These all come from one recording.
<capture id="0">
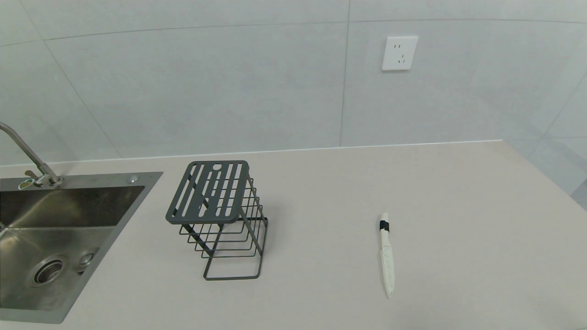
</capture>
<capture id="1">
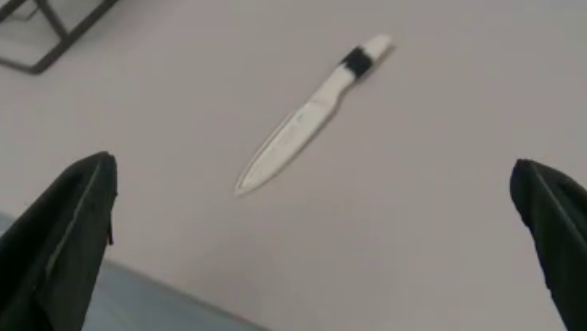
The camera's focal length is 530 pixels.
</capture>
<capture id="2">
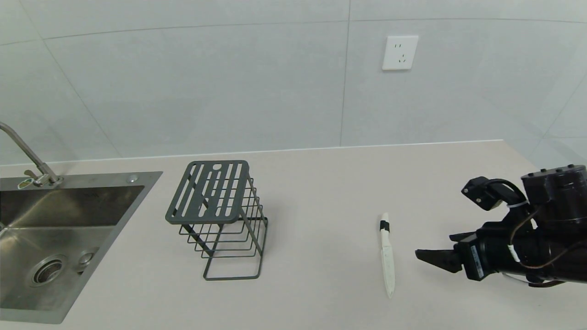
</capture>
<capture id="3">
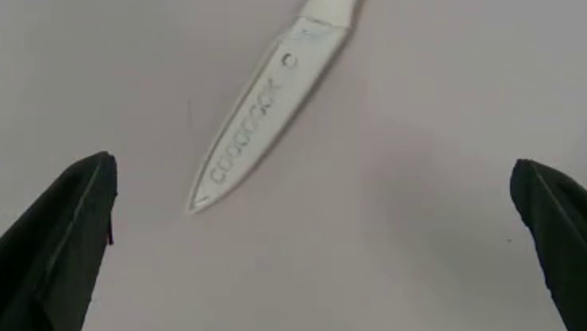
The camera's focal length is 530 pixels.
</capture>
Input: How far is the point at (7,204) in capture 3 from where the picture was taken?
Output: 30.6 centimetres
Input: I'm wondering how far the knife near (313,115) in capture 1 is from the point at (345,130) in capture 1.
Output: 3.1 centimetres
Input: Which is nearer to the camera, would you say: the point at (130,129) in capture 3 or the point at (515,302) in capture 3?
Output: the point at (515,302) in capture 3
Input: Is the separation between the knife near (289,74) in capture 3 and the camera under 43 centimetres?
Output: yes
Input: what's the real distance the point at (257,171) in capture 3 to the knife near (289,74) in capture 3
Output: 5.3 centimetres
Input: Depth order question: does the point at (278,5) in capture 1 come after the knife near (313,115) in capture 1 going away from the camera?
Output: yes
